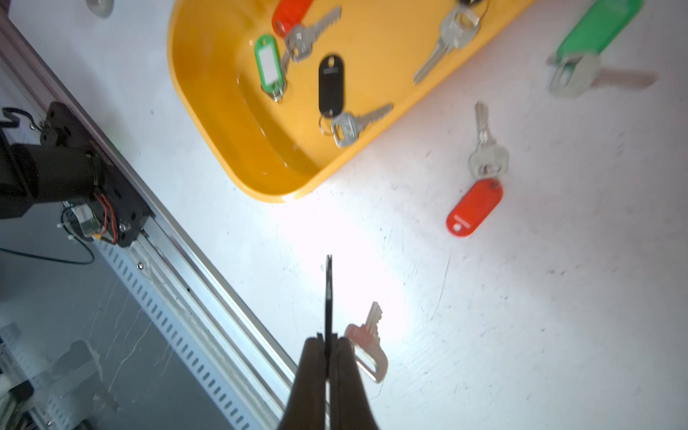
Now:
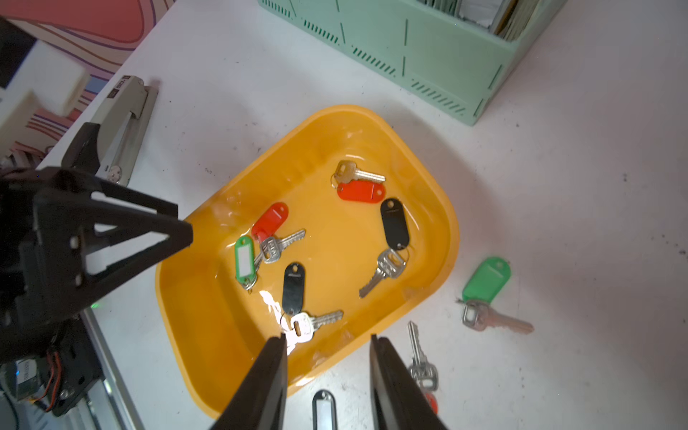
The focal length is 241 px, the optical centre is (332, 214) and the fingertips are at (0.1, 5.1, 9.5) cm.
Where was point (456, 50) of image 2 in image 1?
out of view
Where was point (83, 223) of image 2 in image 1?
out of view
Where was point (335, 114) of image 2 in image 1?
out of view
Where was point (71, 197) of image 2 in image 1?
out of view
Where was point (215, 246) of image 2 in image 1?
[231, 55]
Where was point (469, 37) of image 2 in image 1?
out of view
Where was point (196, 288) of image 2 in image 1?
[220, 97]
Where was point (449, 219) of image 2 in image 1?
out of view
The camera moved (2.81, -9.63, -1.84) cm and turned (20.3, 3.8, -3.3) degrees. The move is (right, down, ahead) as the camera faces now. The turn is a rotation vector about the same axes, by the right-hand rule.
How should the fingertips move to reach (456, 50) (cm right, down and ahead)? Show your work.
Same point in image 1: out of view, so can't triangulate
Depth by eye: about 18.6 cm
Right of the camera: about 9.6 cm
Down from the camera: about -11.8 cm
Offset = (right, down, depth) - fingertips = (9.6, -11.8, 18.6) - (0.1, 5.1, 9.5) = (9.5, -16.9, 9.1) cm
If I closed now, would that point be between the fingertips? no
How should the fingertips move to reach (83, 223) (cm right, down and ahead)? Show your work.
Same point in image 1: out of view, so can't triangulate
Depth by eye: about 13.5 cm
Right of the camera = (x - centre x) * depth / focal length = (83 - 332) * 13.5 / 241 = -13.9 cm
Down from the camera = (y - centre y) * depth / focal length = (223 - 214) * 13.5 / 241 = 0.5 cm
Offset = (right, down, depth) - fingertips = (-13.9, 0.5, 13.5) - (0.1, 5.1, 9.5) = (-14.0, -4.6, 4.0) cm
If I closed now, would that point be between the fingertips? no
